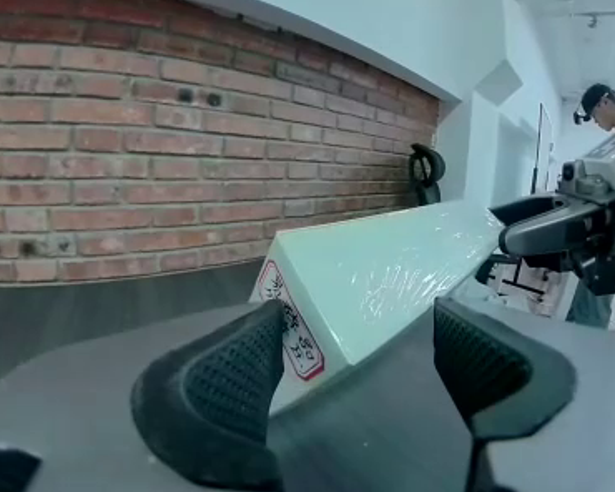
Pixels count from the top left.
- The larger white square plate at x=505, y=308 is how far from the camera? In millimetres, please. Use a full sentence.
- I'd need a view that shows the larger white square plate, and this one doesn't.
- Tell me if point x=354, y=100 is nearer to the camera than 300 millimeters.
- no
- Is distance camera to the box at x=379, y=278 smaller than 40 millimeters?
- no
